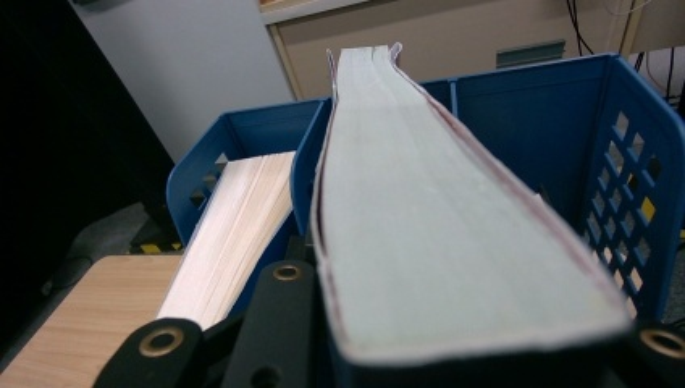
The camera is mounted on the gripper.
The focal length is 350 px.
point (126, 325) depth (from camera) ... 493mm
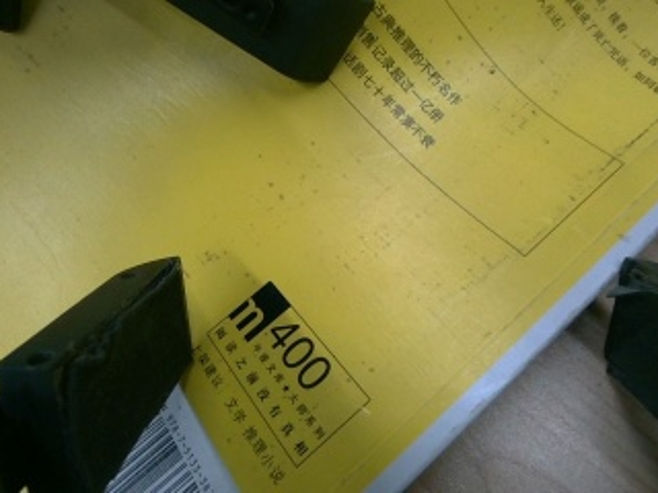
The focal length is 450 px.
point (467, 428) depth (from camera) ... 94mm
